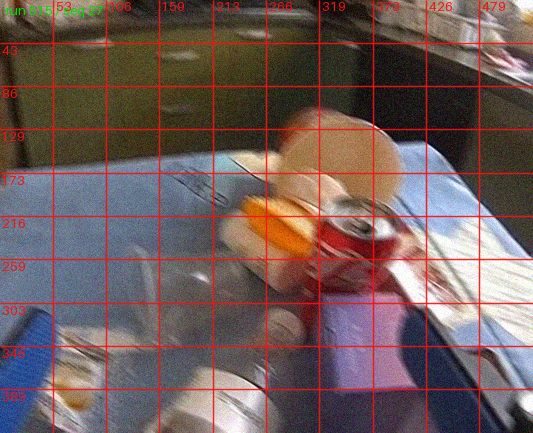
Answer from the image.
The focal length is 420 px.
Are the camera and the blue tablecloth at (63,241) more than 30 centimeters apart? Yep
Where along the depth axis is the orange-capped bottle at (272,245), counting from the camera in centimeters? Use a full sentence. The distance from the camera to the orange-capped bottle at (272,245) is 35.0 centimeters.
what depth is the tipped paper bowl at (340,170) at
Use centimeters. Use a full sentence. The tipped paper bowl at (340,170) sits 42.9 centimeters from the camera.
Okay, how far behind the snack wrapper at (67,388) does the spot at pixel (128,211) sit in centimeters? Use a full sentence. Seen from the camera, the spot at pixel (128,211) lies further off than the snack wrapper at (67,388) by about 20.9 centimeters.
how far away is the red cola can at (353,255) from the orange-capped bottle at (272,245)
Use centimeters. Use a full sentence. The straight-line distance between the orange-capped bottle at (272,245) and the red cola can at (353,255) is 9.8 centimeters.
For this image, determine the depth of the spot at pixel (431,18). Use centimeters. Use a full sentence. The estimated depth of the spot at pixel (431,18) from the camera is 135.9 centimeters.
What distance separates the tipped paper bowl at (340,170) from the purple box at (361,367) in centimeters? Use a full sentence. The tipped paper bowl at (340,170) and the purple box at (361,367) are 24.7 centimeters apart.
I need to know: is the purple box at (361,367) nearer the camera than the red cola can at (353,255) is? Yep
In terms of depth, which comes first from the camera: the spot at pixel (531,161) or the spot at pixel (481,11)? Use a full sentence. Of the two, the spot at pixel (531,161) and the spot at pixel (481,11), the one nearest the camera is the spot at pixel (531,161).
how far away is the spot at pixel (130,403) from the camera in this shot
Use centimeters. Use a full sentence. Relative to the camera, the spot at pixel (130,403) sits at a depth of 26.5 centimeters.
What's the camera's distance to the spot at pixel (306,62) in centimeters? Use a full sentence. As far as I can tell, the spot at pixel (306,62) is 171.0 centimeters from the camera.
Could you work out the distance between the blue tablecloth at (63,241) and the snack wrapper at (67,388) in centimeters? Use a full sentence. The distance from the blue tablecloth at (63,241) to the snack wrapper at (67,388) is 20.2 centimeters.
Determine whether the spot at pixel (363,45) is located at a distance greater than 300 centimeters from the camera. Nope
